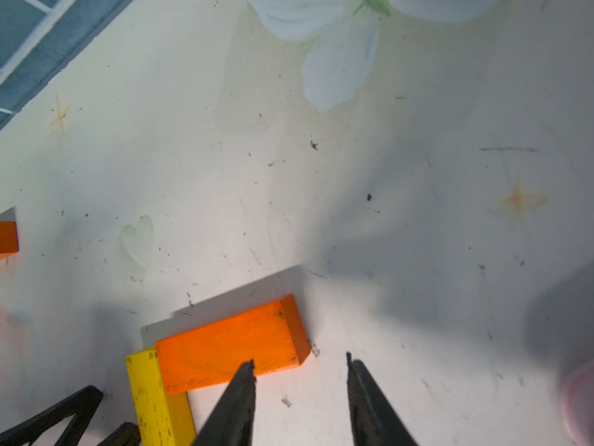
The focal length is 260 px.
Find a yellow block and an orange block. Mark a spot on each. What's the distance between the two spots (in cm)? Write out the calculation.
Yellow block: at (163, 411), depth ≈ 14.7 cm
Orange block: at (201, 356), depth ≈ 13.6 cm
Gap in the image plane ≈ 4.3 cm
Depth gap = 14.7 - 13.6 = 1.1 cm
Total distance = √(gap in the image plane² + depth gap²) = √(4.3² + 1.1²) = 4.4 cm
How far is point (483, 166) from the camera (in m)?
0.097
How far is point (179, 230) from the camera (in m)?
0.163
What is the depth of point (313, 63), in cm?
12.7
